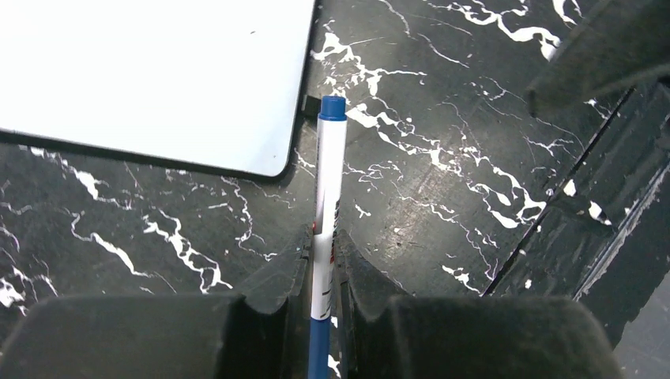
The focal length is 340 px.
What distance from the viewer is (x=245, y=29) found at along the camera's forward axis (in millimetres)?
221

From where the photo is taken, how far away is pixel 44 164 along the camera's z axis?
0.30 meters

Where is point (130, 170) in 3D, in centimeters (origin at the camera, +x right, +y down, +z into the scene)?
(-17.5, -2.0, 30.0)

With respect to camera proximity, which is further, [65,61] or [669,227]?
[669,227]

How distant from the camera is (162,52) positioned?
0.592 ft

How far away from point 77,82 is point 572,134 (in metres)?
0.36

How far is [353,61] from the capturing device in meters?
0.30

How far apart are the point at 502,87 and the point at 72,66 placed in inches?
12.28

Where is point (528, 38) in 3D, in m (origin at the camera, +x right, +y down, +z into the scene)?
(0.180, -0.139, 0.303)

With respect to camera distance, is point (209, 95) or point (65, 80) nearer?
point (65, 80)

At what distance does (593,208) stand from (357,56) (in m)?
0.25

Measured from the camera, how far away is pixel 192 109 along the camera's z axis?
0.654 feet

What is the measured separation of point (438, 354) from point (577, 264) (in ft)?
1.16

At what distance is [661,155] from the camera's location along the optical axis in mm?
305

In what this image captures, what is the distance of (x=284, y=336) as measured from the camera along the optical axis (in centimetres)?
4.8

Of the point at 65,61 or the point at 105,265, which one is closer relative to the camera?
the point at 65,61

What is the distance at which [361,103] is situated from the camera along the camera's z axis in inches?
11.89

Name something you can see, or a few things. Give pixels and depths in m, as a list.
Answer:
- white marker pen (328, 186): 0.130 m
